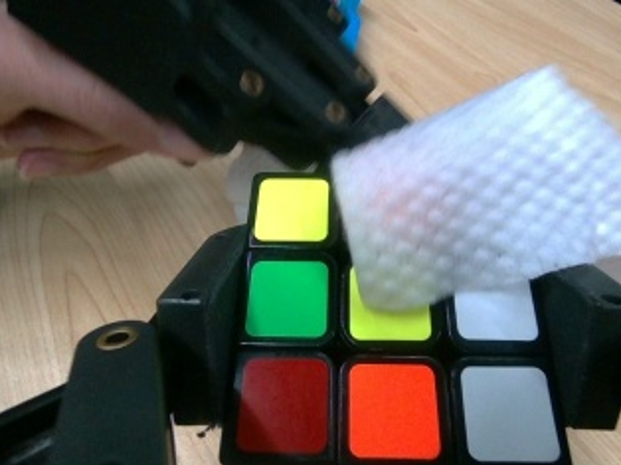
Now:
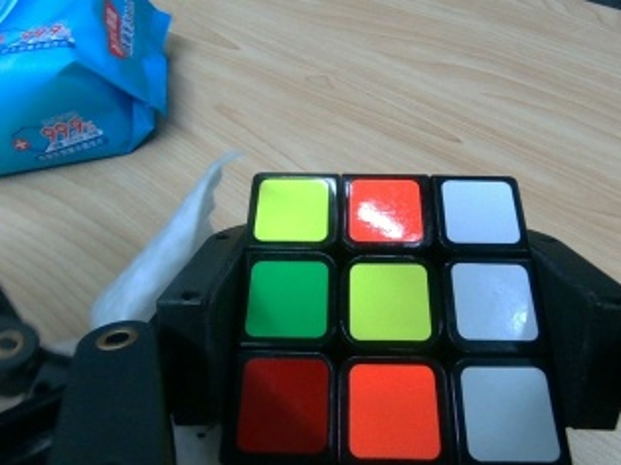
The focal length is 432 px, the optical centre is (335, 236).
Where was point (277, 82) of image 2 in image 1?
[448, 69]
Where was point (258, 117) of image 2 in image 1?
[425, 93]
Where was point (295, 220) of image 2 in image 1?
moved
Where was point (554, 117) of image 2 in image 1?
out of view
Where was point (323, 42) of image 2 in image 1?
[496, 47]
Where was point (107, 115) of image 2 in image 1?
hidden
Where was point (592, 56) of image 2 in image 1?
out of view
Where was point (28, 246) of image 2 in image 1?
hidden
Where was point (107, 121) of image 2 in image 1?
hidden
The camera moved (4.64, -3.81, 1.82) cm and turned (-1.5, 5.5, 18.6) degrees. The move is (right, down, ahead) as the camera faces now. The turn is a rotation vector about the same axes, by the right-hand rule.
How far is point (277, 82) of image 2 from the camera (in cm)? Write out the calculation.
Match in image 1: (448, 69)
Lens distortion: small
Without the rotation = (448, 69) rotated by (1.5, -5.5, -18.6) degrees = (346, 38)
Parallax in x = 346 − 277 = 69 px
Pixels from centre = 346 − 335 = 11 px
Depth = (focal length × move right − pixels from centre × move ahead) ÷ parallax = (432 × 4.64 − 11 × 1.82) ÷ 69 = (2004.48 − 20.02) ÷ 69 = 1984.46 ÷ 69 = 28.8 cm
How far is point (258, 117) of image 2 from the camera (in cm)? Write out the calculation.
Match in image 1: (425, 93)
Lens distortion: small
Without the rotation = (425, 93) rotated by (1.5, -5.5, -18.6) degrees = (332, 67)
Parallax in x = 332 − 258 = 74 px
Pixels from centre = 332 − 335 = -3 px
Depth = (focal length × move right − pixels from centre × move ahead) ÷ parallax = (432 × 4.64 − (-3) × 1.82) ÷ 74 = (2004.48 − (-5.46)) ÷ 74 = 2009.94 ÷ 74 = 27.2 cm
